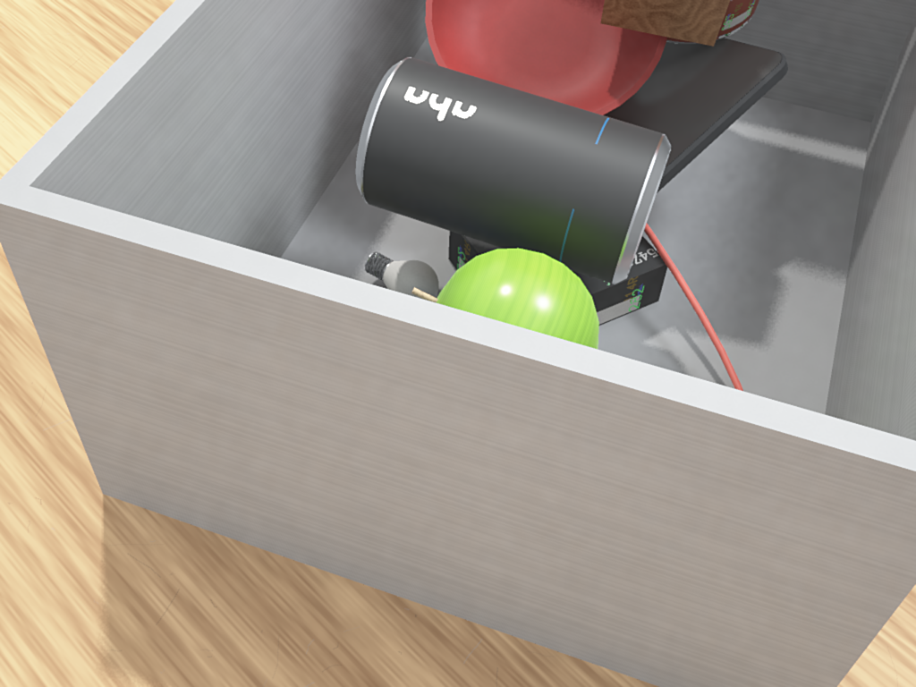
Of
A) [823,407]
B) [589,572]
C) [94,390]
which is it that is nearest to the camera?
[589,572]

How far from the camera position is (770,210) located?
0.587 meters

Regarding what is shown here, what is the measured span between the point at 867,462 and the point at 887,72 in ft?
1.350

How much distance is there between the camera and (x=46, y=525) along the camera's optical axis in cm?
44.7

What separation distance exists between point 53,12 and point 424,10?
245 millimetres

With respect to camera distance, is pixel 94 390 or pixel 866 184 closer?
pixel 94 390

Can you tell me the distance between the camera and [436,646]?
16.47 inches

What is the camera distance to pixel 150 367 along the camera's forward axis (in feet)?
1.206

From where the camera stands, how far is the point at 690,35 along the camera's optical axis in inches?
18.99

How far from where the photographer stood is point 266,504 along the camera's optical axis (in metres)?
0.413

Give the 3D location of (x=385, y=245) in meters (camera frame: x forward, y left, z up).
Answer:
(0.558, 0.038, 0.052)

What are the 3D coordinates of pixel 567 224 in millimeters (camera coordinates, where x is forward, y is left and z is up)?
(426, -44, 48)

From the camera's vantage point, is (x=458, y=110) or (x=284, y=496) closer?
(x=284, y=496)

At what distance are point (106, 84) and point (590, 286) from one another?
0.239 meters

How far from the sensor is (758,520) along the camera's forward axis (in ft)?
1.025

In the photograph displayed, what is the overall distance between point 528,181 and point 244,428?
149mm

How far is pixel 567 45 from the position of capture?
520mm

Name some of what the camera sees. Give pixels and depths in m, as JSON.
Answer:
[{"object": "can", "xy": [510, 167], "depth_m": 0.425}]
